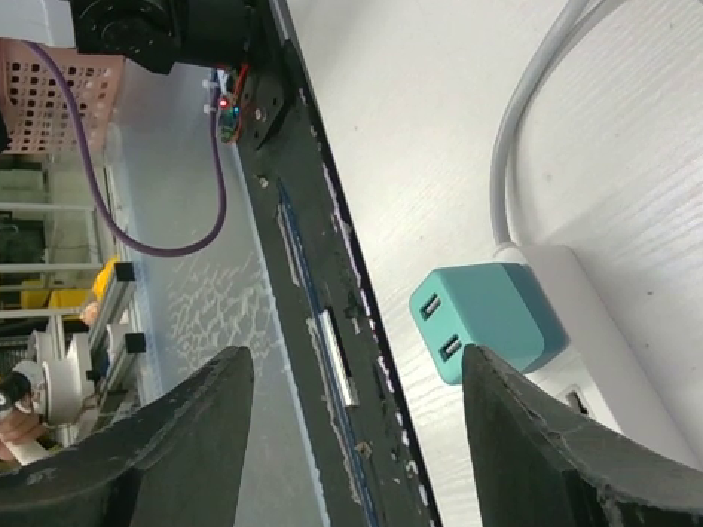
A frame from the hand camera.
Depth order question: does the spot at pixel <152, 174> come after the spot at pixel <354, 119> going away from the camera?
yes
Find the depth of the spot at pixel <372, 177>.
40.6 cm
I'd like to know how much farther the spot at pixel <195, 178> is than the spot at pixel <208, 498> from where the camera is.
57.1 cm
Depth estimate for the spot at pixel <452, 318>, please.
22.7 cm
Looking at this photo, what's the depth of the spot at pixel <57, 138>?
98.5 cm
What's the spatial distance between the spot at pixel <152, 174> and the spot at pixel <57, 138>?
27.1 cm
